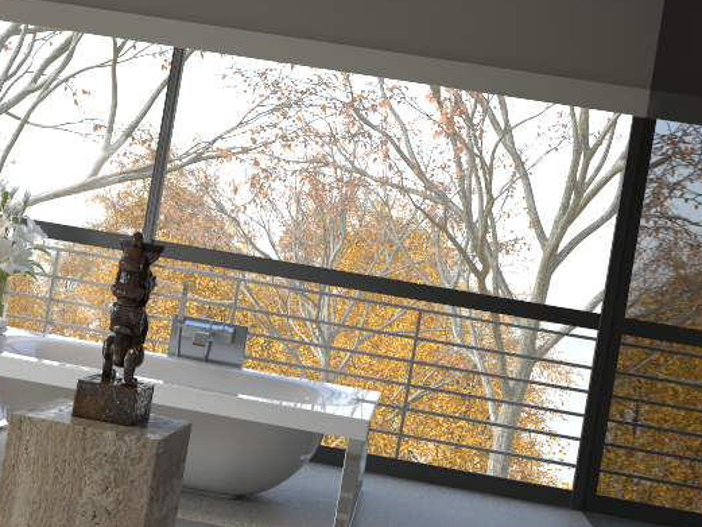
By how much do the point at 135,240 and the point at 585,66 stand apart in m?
4.72

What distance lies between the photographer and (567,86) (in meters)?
6.60

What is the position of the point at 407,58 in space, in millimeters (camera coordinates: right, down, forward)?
(314, -1142, 6658)

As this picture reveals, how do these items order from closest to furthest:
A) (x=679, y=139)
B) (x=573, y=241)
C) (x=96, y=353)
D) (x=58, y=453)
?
(x=58, y=453)
(x=679, y=139)
(x=96, y=353)
(x=573, y=241)

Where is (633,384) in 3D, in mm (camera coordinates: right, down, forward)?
(1329, 569, 5674)

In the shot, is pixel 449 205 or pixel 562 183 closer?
pixel 562 183

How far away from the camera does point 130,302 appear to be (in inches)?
92.0

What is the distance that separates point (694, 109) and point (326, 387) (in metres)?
2.15

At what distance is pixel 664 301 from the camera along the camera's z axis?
17.3 ft

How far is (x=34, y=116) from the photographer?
8.82 meters

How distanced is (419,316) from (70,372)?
5.48 metres

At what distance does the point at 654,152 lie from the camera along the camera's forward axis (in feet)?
20.2

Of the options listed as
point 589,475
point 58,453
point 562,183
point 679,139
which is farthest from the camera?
point 562,183

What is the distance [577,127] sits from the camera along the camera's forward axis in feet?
64.8

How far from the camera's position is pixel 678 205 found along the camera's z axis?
17.5ft

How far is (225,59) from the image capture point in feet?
28.8

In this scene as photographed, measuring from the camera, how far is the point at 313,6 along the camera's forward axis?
6.71m

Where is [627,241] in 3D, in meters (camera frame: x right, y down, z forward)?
(1.49, -0.12, 6.52)

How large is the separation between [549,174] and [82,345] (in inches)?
155

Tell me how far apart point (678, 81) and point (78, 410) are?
4.23m

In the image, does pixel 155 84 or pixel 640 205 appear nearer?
pixel 640 205

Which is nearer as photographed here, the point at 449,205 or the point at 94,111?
the point at 94,111

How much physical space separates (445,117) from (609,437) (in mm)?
10360
